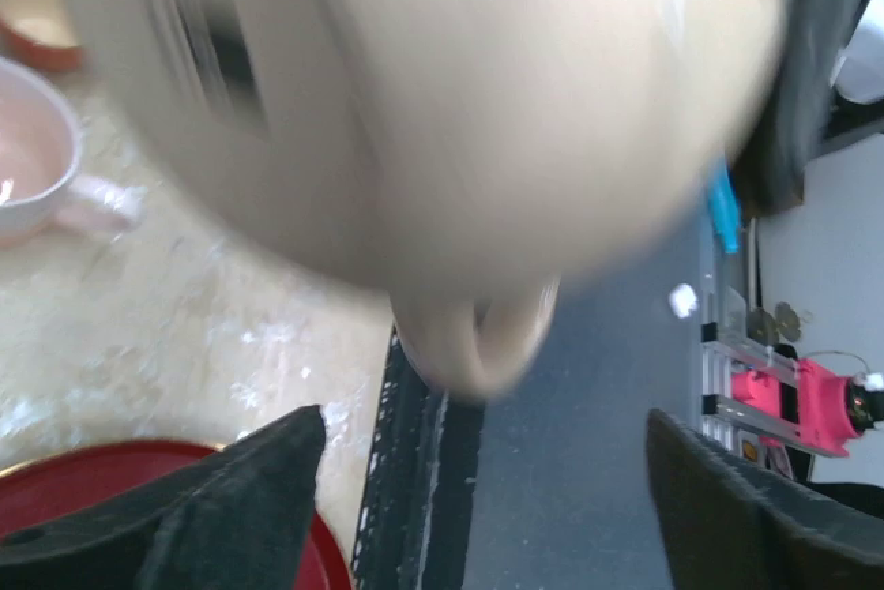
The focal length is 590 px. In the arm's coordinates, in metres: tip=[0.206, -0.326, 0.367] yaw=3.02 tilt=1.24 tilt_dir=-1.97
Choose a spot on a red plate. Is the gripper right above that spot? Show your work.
Red plate: pixel (46, 488)
Where the gripper would land: (190, 470)
Gap right in the image ≈ -0.080 m
Gap up in the image ≈ -0.014 m
Image right, in the arm's axes = (cos(yaw), sin(yaw)) = (cos(3.02), sin(3.02)) = (-0.993, 0.121)
Image up, in the arm's axes = (-sin(yaw), cos(yaw)) = (-0.121, -0.993)
Move = gap right × image right + gap up × image up = -0.080 × (-0.993, 0.121) + (-0.014) × (-0.121, -0.993) = (0.081, 0.004) m
Goal = tip + move = (0.206, -0.326) + (0.081, 0.004) = (0.287, -0.322) m
Distance to move = √(0.081² + 0.004²) = 0.081 m
Lined up (within 0.02 m)? 0.081 ≥ 0.02, so no
